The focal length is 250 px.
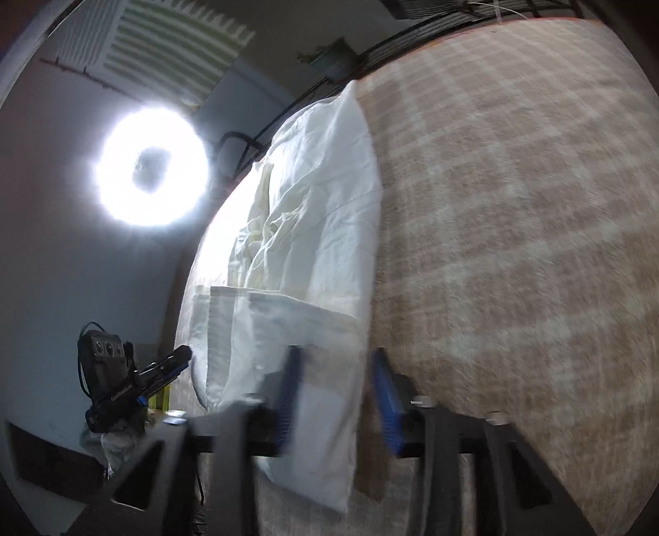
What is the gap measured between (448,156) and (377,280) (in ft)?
0.371

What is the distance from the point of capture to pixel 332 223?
200 millimetres

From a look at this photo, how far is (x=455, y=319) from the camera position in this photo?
0.415ft

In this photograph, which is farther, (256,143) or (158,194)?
(256,143)

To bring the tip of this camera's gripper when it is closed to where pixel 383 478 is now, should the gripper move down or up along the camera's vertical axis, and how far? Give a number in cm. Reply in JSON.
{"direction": "down", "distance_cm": 8.2}

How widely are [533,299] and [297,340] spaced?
0.131 metres

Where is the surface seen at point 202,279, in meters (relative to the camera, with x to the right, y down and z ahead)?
(-0.278, -0.006, 0.499)

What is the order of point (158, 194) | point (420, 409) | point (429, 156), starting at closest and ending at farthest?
point (420, 409) < point (429, 156) < point (158, 194)

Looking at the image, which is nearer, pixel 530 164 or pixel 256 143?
pixel 530 164

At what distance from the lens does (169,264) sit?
7.380ft

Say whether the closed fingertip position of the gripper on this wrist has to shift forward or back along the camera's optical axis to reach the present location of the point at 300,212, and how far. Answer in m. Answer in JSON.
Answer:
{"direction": "forward", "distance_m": 0.087}

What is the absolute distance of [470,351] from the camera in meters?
0.114

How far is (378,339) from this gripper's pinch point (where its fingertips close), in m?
0.041

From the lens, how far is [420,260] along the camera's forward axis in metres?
0.155

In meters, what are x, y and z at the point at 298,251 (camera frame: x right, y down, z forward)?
(-0.027, -0.025, 0.208)

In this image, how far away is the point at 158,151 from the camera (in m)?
0.456

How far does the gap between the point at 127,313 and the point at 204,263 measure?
220.0 cm

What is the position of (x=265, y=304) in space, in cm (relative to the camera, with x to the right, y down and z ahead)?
(-3.9, 1.3, 14.6)

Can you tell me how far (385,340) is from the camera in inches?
6.06

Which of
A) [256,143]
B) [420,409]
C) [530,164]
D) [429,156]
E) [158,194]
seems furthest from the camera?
[256,143]

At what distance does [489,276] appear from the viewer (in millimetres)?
119

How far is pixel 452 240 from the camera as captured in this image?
14.2cm

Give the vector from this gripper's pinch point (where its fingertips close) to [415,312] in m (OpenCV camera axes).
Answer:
(0.050, -0.018, 0.017)

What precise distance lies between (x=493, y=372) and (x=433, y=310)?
5.1 centimetres

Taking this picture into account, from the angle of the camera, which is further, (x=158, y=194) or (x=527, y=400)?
(x=158, y=194)

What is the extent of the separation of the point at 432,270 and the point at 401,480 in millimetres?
130

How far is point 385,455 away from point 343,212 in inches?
6.98
